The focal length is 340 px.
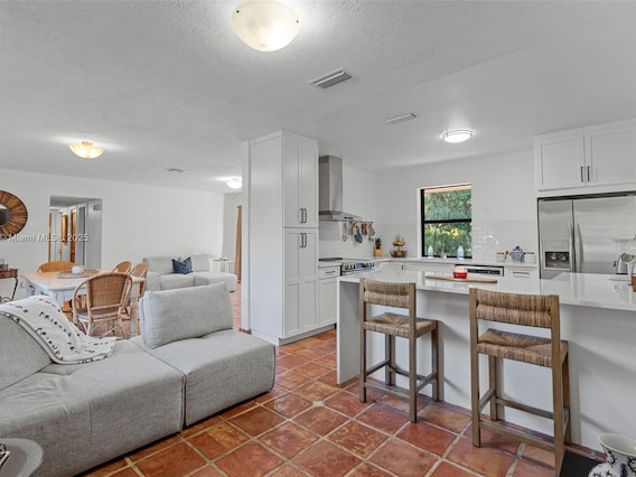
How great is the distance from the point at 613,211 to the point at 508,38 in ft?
8.60

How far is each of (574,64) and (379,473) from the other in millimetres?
2896

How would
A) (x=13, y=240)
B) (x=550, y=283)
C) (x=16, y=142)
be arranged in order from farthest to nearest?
(x=13, y=240) > (x=16, y=142) > (x=550, y=283)

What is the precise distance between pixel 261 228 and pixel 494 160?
3.58 metres

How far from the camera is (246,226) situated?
13.4 ft

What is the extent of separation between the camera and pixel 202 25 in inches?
72.6

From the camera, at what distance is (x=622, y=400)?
1.84m

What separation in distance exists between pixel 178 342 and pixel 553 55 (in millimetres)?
3245

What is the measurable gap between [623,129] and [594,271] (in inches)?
58.3

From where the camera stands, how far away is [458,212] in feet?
18.2

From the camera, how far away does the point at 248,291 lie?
404 centimetres

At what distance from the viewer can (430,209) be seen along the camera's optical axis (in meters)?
5.86

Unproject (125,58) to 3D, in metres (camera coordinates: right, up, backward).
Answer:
(-1.27, 1.19, -2.18)

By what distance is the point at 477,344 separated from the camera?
189 centimetres

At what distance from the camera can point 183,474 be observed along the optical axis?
1.66 metres

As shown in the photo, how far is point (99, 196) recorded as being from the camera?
21.8 feet

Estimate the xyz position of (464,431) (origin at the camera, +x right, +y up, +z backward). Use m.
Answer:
(0.87, -1.16, -2.07)

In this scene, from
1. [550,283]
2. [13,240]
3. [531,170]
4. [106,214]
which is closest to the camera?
[550,283]

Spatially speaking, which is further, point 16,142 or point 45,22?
point 16,142

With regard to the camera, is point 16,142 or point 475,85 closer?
point 475,85

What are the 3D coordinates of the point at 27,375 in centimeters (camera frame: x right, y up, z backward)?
(-160, -75, -179)

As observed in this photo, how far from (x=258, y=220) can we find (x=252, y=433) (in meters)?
2.43

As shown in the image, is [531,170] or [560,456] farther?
[531,170]
